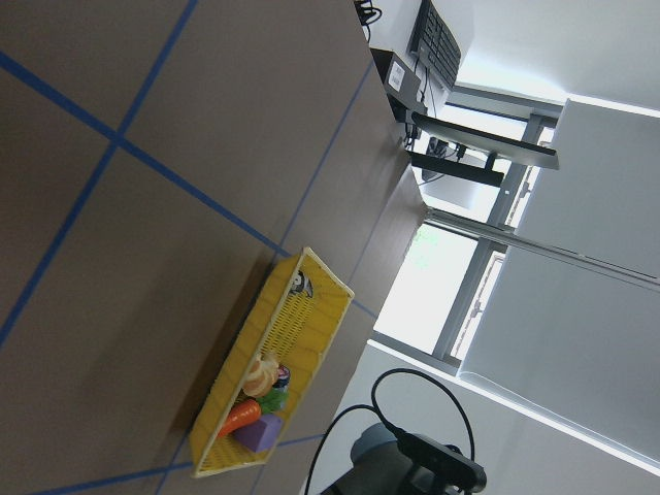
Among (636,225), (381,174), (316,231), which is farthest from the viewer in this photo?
(636,225)

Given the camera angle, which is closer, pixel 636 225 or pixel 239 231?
pixel 239 231

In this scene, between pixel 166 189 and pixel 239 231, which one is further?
pixel 239 231

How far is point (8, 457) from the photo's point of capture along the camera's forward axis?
0.488m

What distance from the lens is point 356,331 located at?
134.5 centimetres

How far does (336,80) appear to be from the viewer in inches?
31.40

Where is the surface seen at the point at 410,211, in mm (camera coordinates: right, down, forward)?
(239, -111, 1416)

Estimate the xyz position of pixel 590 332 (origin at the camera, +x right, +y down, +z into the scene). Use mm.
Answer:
(1274, 407, 2340)

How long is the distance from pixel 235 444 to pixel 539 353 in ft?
6.452

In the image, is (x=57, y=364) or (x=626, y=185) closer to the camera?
(x=57, y=364)

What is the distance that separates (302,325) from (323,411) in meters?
0.449

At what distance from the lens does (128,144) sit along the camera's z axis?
48.6 cm

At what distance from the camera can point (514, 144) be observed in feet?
3.352

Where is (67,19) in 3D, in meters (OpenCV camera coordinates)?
(-0.215, -0.189, 0.391)

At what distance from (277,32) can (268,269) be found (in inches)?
14.63

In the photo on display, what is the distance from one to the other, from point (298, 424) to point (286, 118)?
31.73 inches

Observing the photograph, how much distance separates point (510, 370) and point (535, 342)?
18.8 centimetres

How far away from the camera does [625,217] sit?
91.31 inches

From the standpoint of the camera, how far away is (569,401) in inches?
90.80

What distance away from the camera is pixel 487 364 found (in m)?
2.490

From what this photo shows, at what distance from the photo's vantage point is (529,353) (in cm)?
242.5

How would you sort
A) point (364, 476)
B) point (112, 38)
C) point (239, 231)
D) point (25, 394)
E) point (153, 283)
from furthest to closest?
point (239, 231), point (153, 283), point (364, 476), point (25, 394), point (112, 38)

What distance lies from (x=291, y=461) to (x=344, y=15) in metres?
1.057
